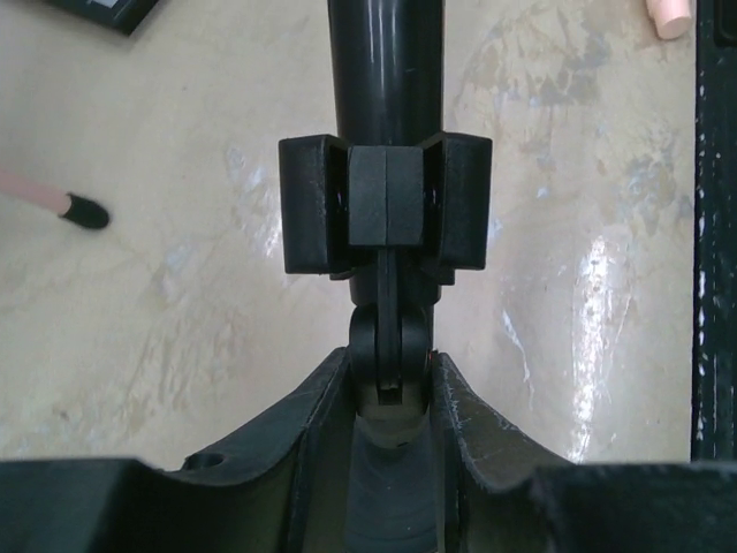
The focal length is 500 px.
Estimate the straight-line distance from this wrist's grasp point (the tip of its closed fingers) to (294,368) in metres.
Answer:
0.18

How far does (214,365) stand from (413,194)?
0.25m

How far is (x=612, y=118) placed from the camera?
35.5 centimetres

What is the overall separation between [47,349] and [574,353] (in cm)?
33.4

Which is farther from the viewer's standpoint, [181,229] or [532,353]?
[181,229]

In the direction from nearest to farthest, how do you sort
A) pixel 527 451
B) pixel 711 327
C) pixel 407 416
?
1. pixel 527 451
2. pixel 407 416
3. pixel 711 327

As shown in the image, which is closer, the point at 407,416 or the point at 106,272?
the point at 407,416

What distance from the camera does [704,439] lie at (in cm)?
27.7

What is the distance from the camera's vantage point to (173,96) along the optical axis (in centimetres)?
38.8

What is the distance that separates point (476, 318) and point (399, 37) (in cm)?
21.7

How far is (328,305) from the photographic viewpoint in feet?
1.07

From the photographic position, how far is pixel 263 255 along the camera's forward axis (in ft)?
1.12

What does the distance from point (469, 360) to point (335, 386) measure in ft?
0.68

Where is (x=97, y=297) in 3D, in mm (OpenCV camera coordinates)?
(-176, 14, 341)

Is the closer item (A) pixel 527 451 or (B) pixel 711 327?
(A) pixel 527 451

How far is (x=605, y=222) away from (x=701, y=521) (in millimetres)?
337

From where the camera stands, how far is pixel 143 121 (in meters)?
0.38

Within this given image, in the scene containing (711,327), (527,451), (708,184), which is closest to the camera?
(527,451)

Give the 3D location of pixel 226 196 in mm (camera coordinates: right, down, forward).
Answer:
(-98, -56, 358)

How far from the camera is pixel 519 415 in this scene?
294 millimetres

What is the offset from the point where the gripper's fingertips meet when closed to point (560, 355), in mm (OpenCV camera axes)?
(114, 25, 155)

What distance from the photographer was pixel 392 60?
0.418ft

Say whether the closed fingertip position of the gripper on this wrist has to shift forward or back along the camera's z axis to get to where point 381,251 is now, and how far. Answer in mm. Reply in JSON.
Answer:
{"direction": "back", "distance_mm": 31}

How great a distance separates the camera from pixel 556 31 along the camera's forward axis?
1.257 ft

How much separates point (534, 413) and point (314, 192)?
0.24 m

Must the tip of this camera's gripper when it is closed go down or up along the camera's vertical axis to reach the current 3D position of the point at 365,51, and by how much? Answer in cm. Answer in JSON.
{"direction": "up", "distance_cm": 8.4}

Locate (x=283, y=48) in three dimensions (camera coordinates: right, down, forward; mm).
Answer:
(-65, -178, 396)
